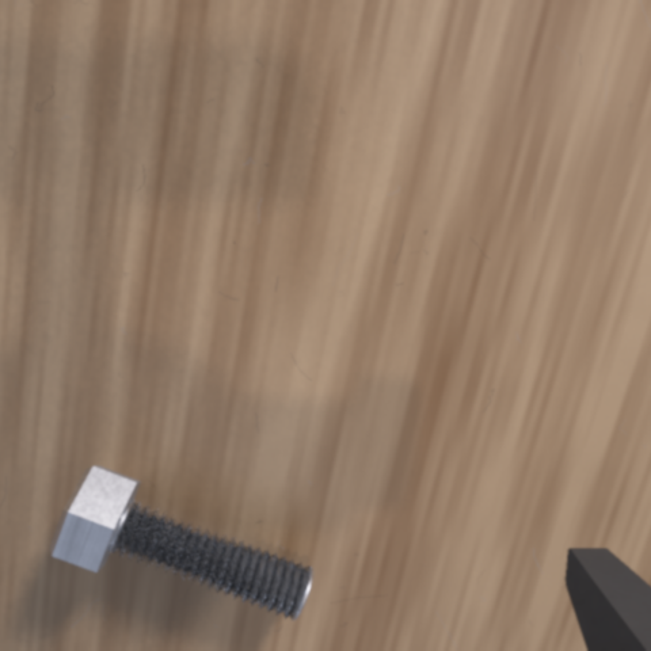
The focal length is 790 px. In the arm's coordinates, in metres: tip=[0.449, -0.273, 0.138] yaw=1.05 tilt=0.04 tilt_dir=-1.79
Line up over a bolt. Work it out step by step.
Bolt: at (121, 524)
Where the gripper would land: (322, 330)
Offset right in the image ≈ -0.054 m
Offset up in the image ≈ -0.049 m
Image right, in the arm's axes = (cos(yaw), sin(yaw)) = (cos(1.05), sin(1.05)) = (0.498, 0.867)
Image up, in the arm's axes = (-sin(yaw), cos(yaw)) = (-0.867, 0.498)
Move = offset right × image right + offset up × image up = -0.054 × (0.498, 0.867) + (-0.049) × (-0.867, 0.498) = (0.016, -0.071) m
Target = tip + move = (0.449, -0.273) + (0.016, -0.071) = (0.465, -0.344) m
Length of the move = √(0.016² + (-0.071)²) = 0.073 m
Already lined up (within 0.02 m)? 0.073 ≥ 0.02, so no
